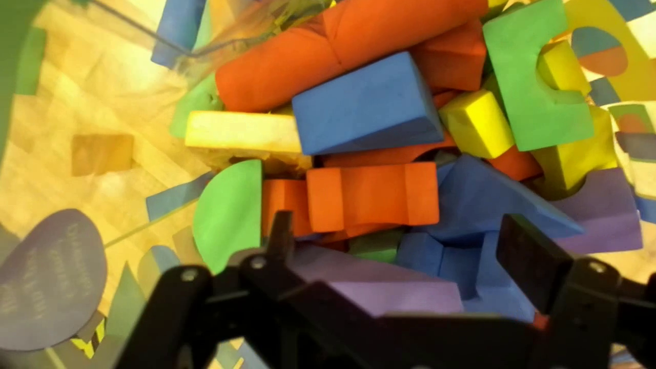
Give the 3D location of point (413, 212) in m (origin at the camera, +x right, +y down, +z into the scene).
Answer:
(0.050, 0.016, 0.221)

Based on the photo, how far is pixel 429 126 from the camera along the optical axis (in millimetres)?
211

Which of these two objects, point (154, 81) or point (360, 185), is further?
point (154, 81)

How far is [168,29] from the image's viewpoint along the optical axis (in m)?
0.33

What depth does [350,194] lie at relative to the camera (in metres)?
0.22

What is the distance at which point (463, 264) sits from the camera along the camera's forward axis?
232 mm

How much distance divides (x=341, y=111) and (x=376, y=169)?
0.130 ft

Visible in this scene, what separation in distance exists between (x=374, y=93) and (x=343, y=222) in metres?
0.07

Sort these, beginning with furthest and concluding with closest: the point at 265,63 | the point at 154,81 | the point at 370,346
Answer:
the point at 154,81 → the point at 265,63 → the point at 370,346

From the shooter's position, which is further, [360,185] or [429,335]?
[360,185]

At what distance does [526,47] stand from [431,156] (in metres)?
0.09

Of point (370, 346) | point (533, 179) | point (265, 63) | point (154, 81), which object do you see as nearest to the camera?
point (370, 346)

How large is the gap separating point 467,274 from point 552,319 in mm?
144

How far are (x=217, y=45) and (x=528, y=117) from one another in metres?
0.23

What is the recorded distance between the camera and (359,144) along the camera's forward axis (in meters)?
0.22

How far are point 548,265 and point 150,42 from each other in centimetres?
38.5

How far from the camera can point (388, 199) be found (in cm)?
22.1

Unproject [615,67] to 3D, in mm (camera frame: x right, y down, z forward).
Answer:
(156, -63, 204)

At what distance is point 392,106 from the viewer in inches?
7.80

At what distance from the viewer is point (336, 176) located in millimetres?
218

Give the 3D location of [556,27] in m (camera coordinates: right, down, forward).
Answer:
(0.117, -0.081, 0.193)

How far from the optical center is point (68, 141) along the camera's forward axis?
407 millimetres

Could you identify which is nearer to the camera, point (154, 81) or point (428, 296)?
point (428, 296)
